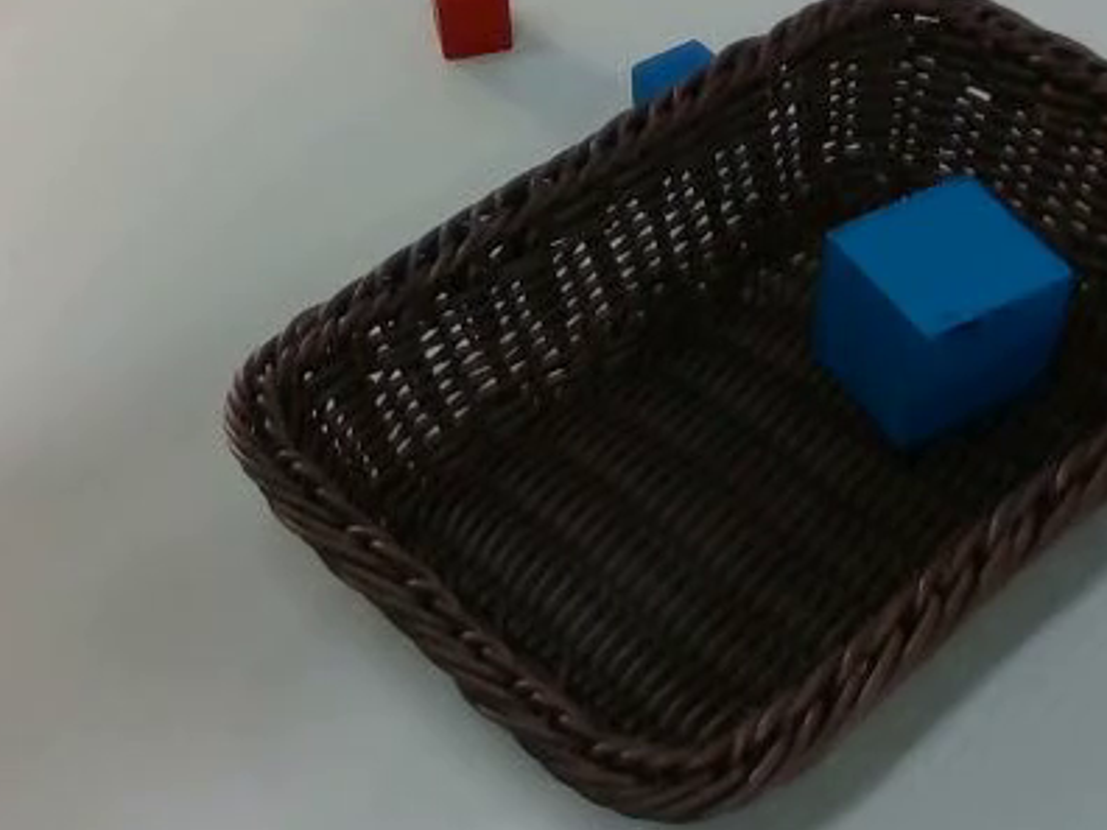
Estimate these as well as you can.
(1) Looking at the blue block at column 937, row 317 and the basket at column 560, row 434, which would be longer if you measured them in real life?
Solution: the basket
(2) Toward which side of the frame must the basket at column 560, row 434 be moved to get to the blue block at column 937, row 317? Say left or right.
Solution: right
